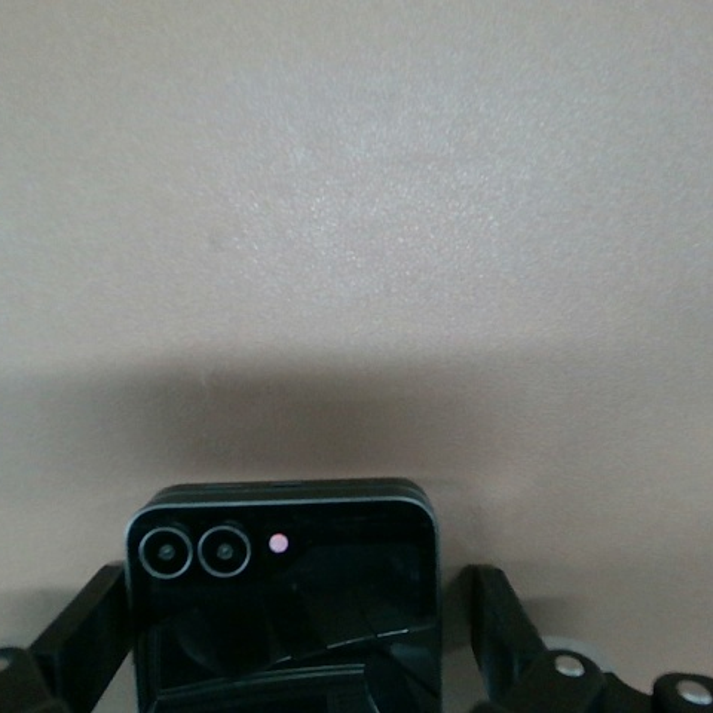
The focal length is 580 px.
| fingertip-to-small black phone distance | 0.035 metres |
